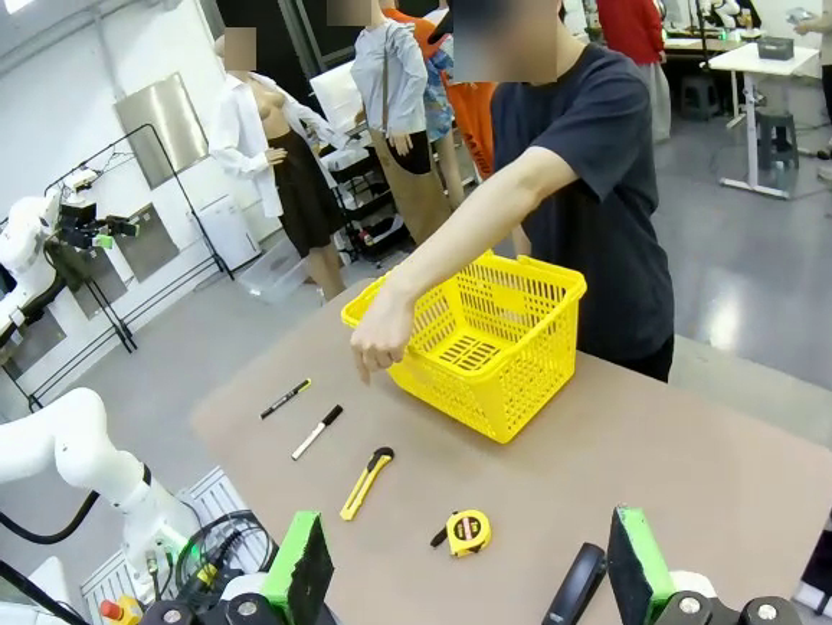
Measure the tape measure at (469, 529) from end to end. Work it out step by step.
Real size ≈ 7.1 cm
Edges: (450, 553), (483, 513)
Size in pixels = √((483 − 450)² + (553 − 513)²) = 52 px
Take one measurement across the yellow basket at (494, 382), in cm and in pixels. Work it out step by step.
Real size ≈ 28.1 cm
Edges: (455, 418), (533, 261)
Size in pixels = √((533 − 455)² + (418 − 261)²) = 175 px
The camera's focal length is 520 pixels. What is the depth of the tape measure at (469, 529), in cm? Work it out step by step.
Depth = focal length × real size / size in pixels = 520 × 7.1 / 52 = 71.0 cm
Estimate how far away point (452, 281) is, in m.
0.987
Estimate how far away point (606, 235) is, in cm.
86.7
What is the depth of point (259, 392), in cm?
109.8
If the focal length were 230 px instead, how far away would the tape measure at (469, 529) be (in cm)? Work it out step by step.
Depth = focal length × real size / size in pixels = 230 × 7.1 / 52 = 31.4 cm
